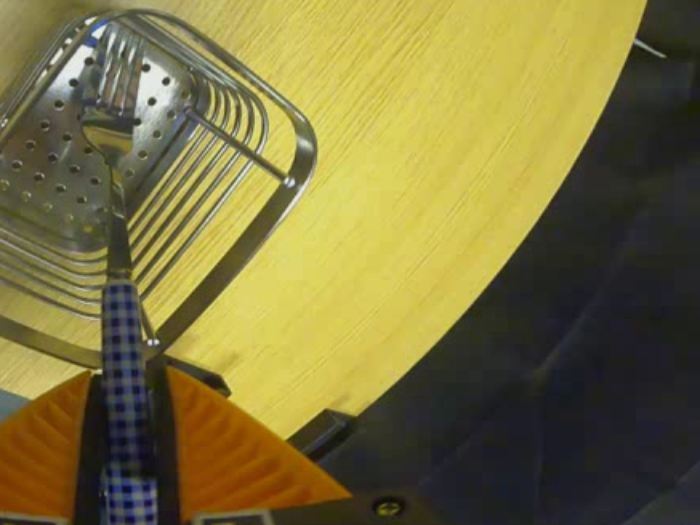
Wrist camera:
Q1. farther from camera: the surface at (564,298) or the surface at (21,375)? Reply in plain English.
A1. Between the surface at (564,298) and the surface at (21,375), the one lying at greater depth is the surface at (564,298).

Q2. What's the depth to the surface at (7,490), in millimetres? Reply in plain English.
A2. The distance from the camera to the surface at (7,490) is 76 millimetres.

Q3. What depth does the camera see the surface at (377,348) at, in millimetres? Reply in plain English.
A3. The photo places the surface at (377,348) at a depth of 393 millimetres.

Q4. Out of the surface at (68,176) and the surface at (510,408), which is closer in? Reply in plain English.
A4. Of the surface at (68,176) and the surface at (510,408), the one in front from the camera's view is the surface at (68,176).

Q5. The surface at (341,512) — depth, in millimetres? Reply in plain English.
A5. Looking through the camera, the surface at (341,512) is about 82 millimetres away.

